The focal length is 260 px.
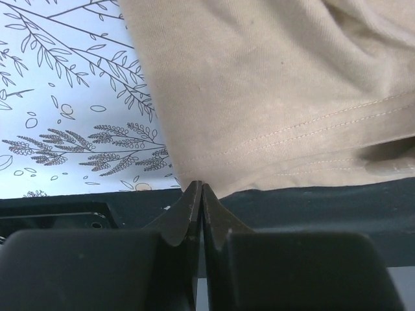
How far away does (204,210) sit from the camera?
0.336 ft

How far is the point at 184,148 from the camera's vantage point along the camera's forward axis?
0.15 meters

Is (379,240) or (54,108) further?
(379,240)

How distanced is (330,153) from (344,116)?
0.02 meters

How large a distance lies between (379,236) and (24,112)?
0.27 meters

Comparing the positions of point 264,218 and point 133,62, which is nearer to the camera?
point 133,62

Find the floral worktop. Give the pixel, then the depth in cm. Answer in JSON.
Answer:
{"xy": [58, 97], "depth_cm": 12.9}

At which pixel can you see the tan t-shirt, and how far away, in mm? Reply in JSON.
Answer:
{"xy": [272, 84], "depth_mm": 125}

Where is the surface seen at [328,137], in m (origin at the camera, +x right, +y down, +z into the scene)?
(0.070, -0.011, 0.140)

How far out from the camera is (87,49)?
0.12m

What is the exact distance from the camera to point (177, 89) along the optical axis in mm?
125

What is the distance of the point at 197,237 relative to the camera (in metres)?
0.09

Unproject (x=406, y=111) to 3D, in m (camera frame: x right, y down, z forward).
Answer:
(0.107, -0.024, 0.131)

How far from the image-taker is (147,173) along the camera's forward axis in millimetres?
162

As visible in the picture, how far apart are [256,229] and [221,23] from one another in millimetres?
153

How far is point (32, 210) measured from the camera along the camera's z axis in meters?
0.18

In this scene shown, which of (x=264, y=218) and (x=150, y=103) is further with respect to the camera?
(x=264, y=218)

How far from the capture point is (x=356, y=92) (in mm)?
127

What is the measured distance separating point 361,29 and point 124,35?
104mm
